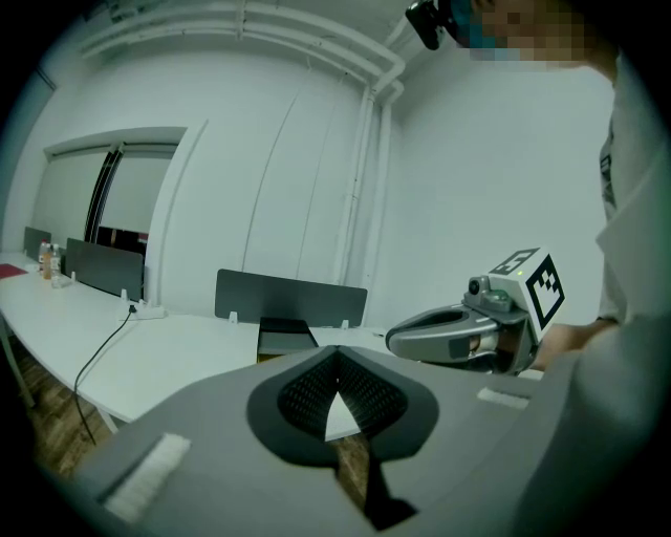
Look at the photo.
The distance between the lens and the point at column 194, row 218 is 26 in.
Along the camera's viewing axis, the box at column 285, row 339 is 21 in out.
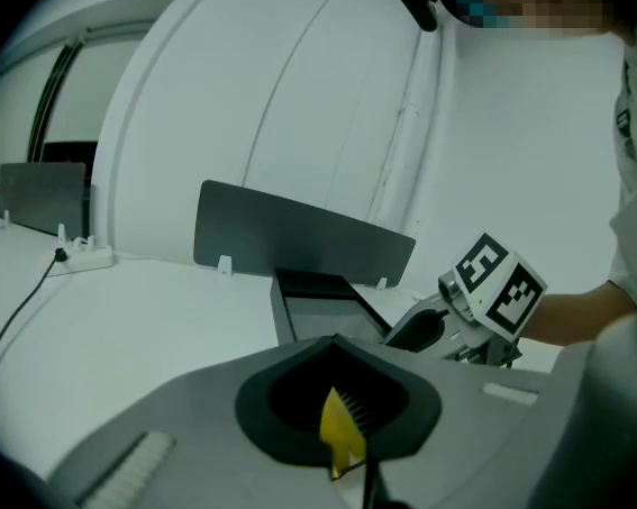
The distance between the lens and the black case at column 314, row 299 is 15 in.
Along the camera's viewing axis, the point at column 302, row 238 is 20 in out.
